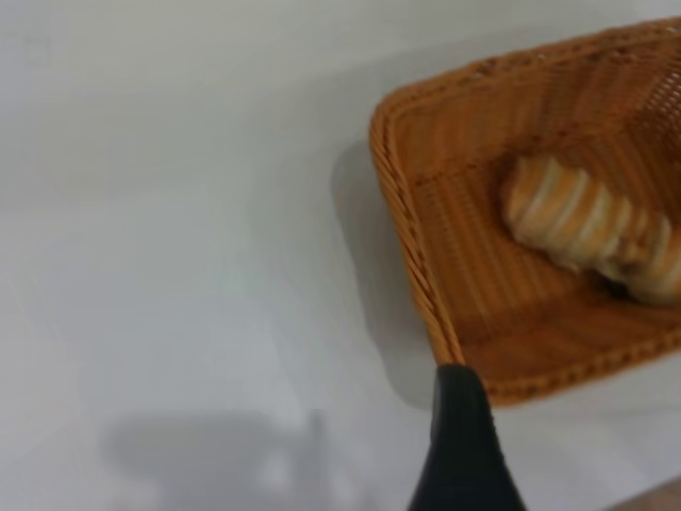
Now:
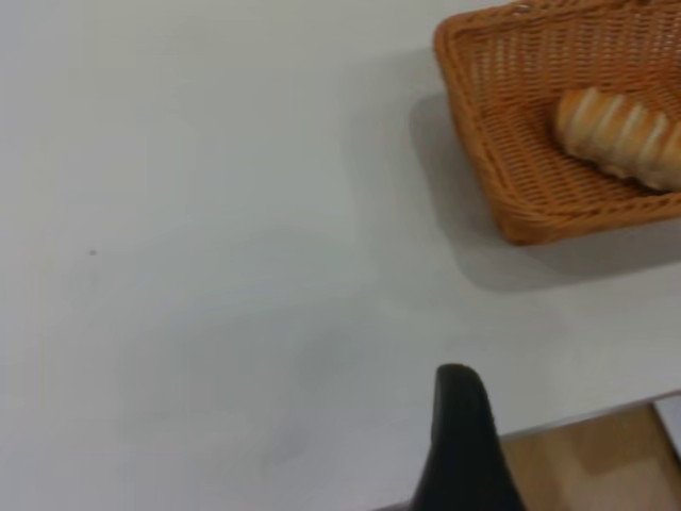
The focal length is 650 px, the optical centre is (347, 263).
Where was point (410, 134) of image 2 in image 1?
[333, 200]
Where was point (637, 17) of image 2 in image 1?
[610, 66]
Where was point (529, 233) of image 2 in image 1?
hidden
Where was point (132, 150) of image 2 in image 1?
out of view
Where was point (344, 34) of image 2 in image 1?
[246, 43]
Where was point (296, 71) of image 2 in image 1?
[185, 104]
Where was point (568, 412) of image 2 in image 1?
out of view
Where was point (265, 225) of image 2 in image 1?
[157, 341]
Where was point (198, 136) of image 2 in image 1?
[58, 211]
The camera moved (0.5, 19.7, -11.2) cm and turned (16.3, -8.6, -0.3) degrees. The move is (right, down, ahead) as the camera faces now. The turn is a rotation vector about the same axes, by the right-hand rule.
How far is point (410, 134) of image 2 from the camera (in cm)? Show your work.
Same point in image 1: (333, 200)
Lens distortion: small
Without the rotation = (333, 200) rotated by (-16.3, 8.6, 0.3) degrees = (432, 387)
Shift in y = 387 − 134 = 253 px
Pixels from centre = 387 − 263 = 124 px
Depth = (focal length × move down − pixels from centre × move ahead) / shift = (650 × 19.7 − 124 × (-11.2)) / 253 = (12805 − (-1388.8)) / 253 = 14193.8 / 253 = 56.1 cm
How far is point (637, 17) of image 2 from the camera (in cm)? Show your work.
Same point in image 1: (610, 66)
Lens distortion: small
Without the rotation = (610, 66) rotated by (-16.3, 8.6, 0.3) degrees = (718, 251)
Shift in y = 251 − 17 = 234 px
Pixels from centre = 251 − 263 = -12 px
Depth = (focal length × move down − pixels from centre × move ahead) / shift = (650 × 19.7 − (-12) × (-11.2)) / 234 = (12805 − 134.4) / 234 = 12670.6 / 234 = 54.1 cm
